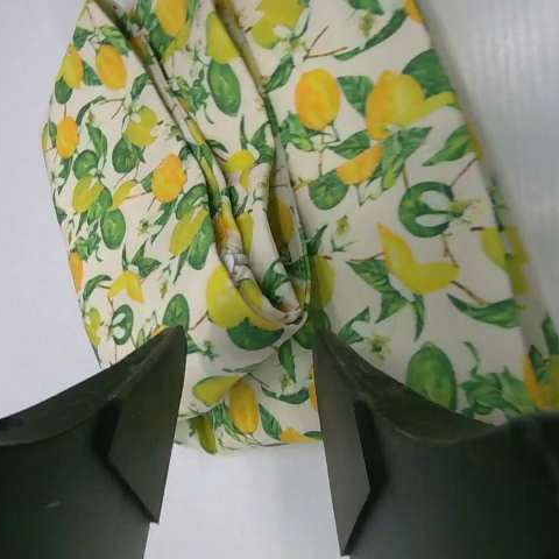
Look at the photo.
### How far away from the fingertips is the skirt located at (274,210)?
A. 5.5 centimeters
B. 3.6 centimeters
A

